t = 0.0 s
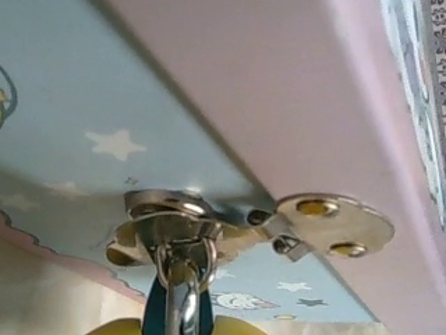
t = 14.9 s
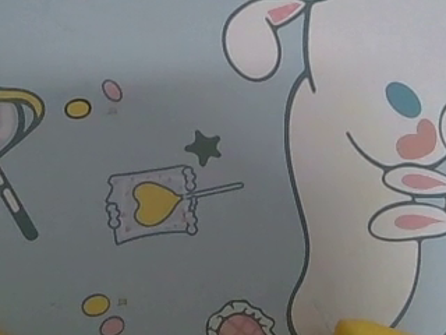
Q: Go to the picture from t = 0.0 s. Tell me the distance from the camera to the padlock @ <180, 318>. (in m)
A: 0.076 m
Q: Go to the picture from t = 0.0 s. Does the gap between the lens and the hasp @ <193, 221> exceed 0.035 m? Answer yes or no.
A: yes
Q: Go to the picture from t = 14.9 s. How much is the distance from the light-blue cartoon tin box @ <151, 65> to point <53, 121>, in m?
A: 0.019 m
